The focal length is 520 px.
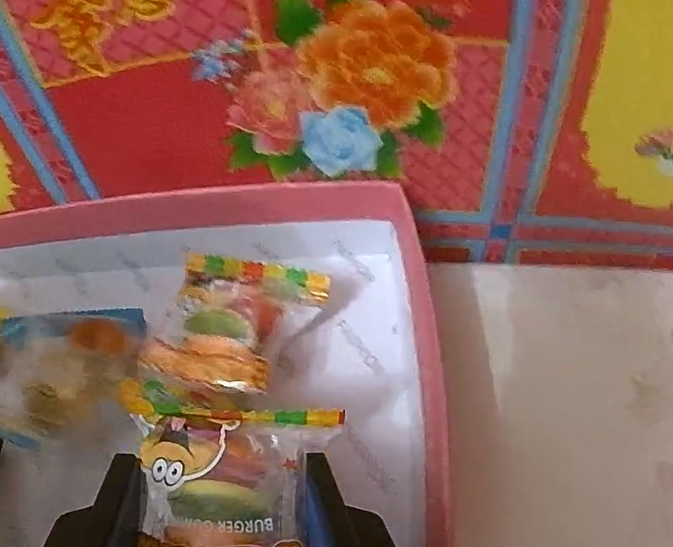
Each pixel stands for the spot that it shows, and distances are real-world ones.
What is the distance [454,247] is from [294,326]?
0.070 metres

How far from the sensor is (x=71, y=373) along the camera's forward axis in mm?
138

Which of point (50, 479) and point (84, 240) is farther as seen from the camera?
point (84, 240)

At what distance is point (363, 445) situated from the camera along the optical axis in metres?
0.140

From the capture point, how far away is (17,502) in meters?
0.128

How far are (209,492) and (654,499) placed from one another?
132 millimetres

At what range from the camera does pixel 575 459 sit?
0.451 feet

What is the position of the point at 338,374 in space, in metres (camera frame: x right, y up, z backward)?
(0.001, -0.030, -0.154)

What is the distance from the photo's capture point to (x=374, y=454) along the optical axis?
13.8 centimetres

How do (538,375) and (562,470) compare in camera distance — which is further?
(538,375)

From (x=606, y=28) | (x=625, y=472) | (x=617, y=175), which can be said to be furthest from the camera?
(x=617, y=175)

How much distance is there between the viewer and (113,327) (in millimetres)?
154

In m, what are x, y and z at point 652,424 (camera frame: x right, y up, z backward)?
(0.106, -0.044, -0.140)

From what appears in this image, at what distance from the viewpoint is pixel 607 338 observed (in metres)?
0.162

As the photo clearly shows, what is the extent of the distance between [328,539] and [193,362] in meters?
0.070

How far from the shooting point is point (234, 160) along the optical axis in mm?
155

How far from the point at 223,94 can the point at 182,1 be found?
31mm

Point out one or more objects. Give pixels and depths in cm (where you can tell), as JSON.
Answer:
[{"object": "matching gummy packet", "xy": [225, 335], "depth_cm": 14.0}, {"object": "clear burger gummy packet", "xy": [225, 512]}]
